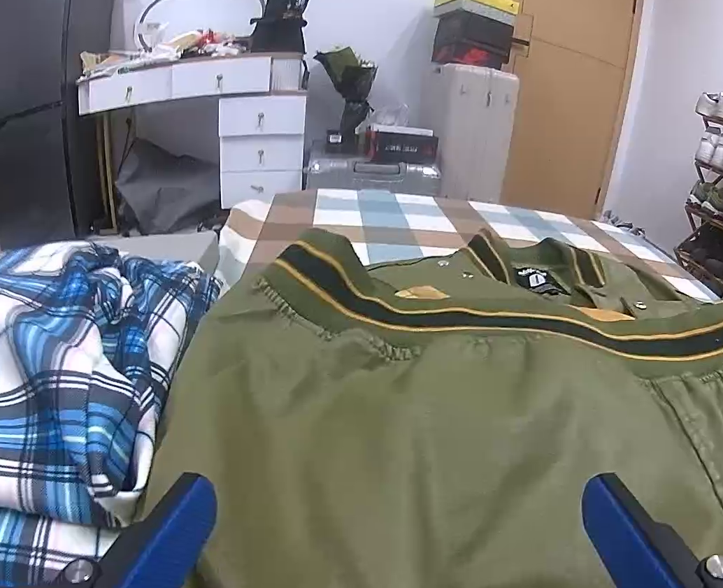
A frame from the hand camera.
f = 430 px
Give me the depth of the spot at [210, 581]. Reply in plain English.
Approximately 9 cm.
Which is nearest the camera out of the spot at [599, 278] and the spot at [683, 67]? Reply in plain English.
The spot at [599, 278], it seems.
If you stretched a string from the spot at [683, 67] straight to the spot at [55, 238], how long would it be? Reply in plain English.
It's about 301 cm.
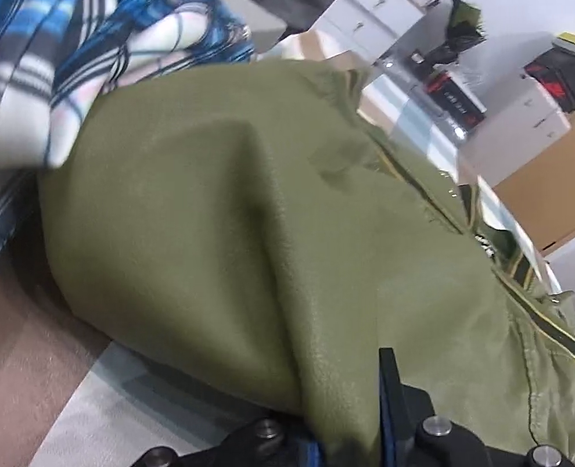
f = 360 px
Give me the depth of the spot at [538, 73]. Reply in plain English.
Approximately 122 cm.
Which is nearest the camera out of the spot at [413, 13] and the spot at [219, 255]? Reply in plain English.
The spot at [219, 255], it seems.
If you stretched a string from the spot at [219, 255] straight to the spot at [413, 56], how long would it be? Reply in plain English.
It's about 143 cm.
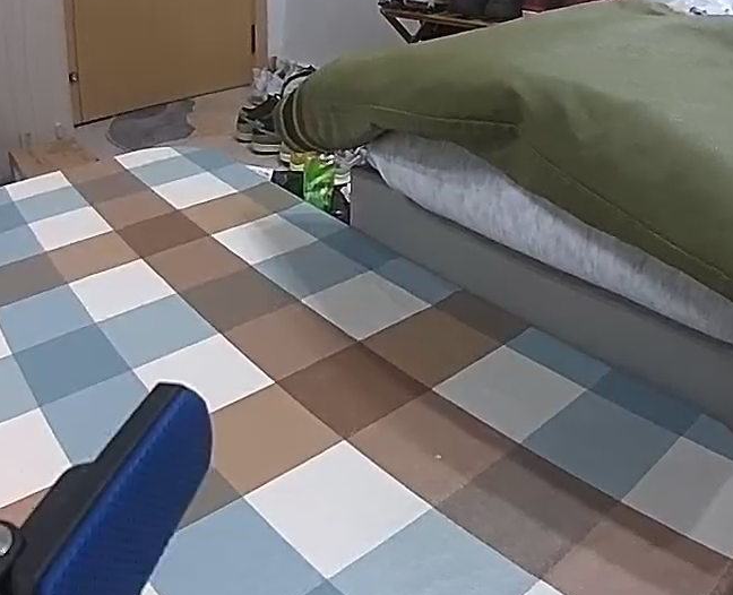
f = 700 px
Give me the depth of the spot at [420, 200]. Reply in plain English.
Approximately 43 cm.
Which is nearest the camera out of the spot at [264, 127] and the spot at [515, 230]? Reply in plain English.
The spot at [515, 230], it seems.
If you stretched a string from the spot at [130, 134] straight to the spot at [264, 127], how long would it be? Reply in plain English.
It's about 45 cm.
